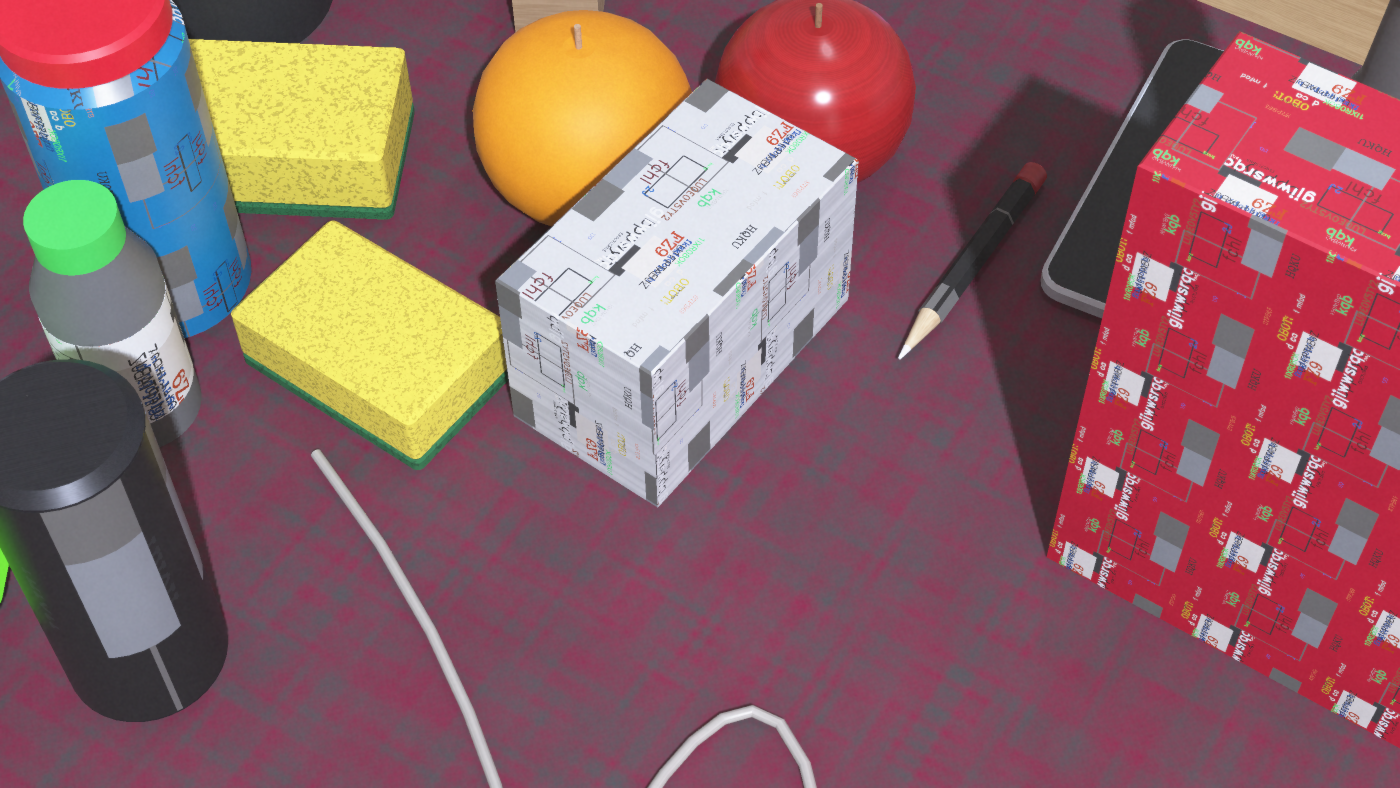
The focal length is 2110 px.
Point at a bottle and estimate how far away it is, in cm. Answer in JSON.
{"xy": [109, 300], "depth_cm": 69.4}
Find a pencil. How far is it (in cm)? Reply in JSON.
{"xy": [976, 253], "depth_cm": 79.4}
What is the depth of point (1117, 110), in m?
0.850
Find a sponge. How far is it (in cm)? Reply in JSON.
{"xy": [309, 125], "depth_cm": 80.0}
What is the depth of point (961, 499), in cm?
74.0
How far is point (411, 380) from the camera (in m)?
0.735
